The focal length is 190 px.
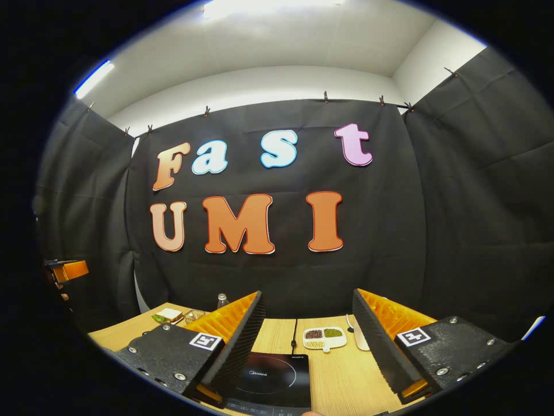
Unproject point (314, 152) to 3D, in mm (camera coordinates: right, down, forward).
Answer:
(182, -314, 869)

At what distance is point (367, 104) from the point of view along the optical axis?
34.65 inches

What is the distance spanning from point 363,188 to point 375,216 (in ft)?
0.539

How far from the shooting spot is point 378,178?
0.807m

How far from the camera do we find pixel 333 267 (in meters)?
0.791

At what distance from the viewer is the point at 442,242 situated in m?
0.597

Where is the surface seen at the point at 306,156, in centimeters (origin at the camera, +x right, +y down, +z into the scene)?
(13.9, -28.8, 87.3)

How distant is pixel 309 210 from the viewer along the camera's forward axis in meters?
0.839

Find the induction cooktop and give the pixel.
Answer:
(272,382)

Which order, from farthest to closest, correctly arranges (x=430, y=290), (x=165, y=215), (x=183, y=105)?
(x=183, y=105) → (x=165, y=215) → (x=430, y=290)

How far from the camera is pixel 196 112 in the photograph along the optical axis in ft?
3.578

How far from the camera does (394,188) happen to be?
2.580 ft

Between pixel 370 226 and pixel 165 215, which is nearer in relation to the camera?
pixel 370 226

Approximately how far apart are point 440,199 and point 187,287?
1451 mm

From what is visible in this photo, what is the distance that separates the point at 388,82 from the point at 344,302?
185.7 centimetres

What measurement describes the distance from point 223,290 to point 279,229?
48.0cm

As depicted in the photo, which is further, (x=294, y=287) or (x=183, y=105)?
(x=183, y=105)

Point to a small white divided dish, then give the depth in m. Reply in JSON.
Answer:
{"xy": [325, 338], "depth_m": 0.500}

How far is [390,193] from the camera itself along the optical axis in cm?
78.7
